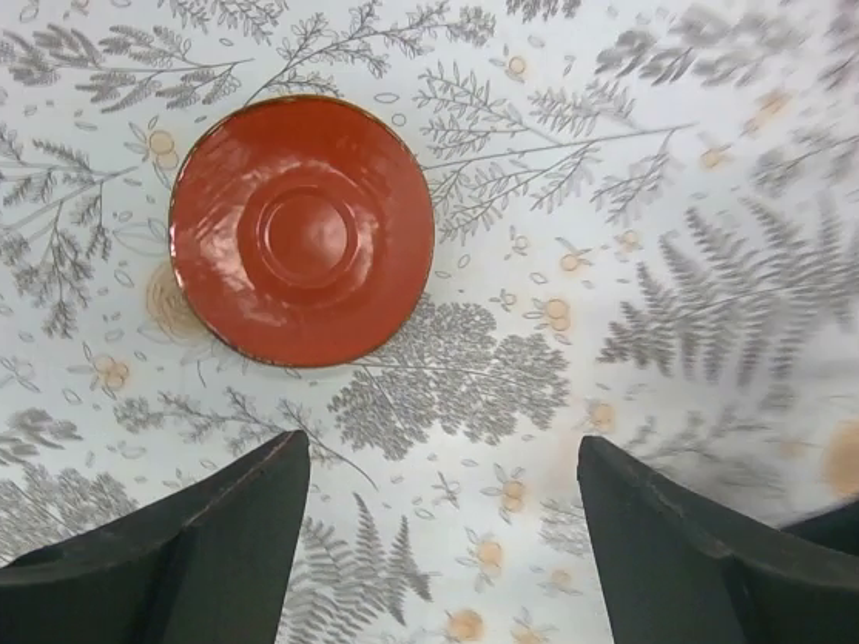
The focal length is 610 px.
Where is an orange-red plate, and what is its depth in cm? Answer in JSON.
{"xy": [303, 230], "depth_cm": 27.4}
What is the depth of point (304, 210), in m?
0.27
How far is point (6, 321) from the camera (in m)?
0.28
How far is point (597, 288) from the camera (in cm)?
30.6
